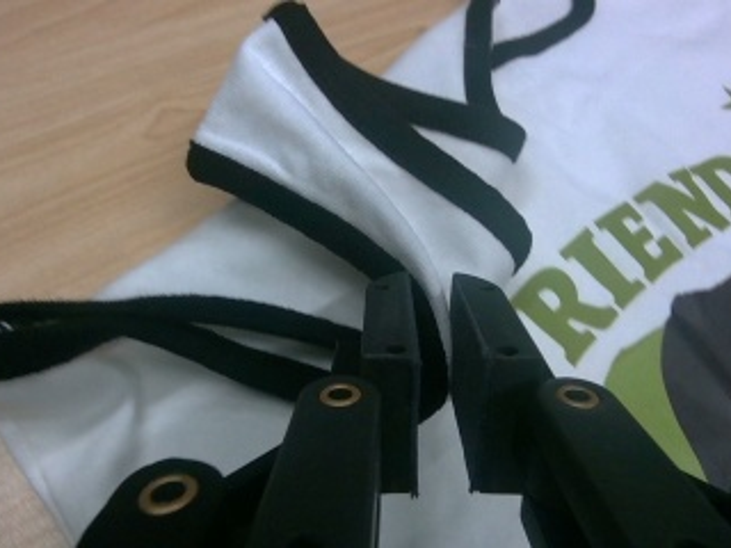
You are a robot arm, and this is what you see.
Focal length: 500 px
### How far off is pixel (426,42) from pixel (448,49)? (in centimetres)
1.0

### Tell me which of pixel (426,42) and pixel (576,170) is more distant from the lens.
pixel (426,42)

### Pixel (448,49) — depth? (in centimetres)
17.9

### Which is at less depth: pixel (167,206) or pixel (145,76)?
pixel (167,206)

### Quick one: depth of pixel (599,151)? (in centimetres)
16.4

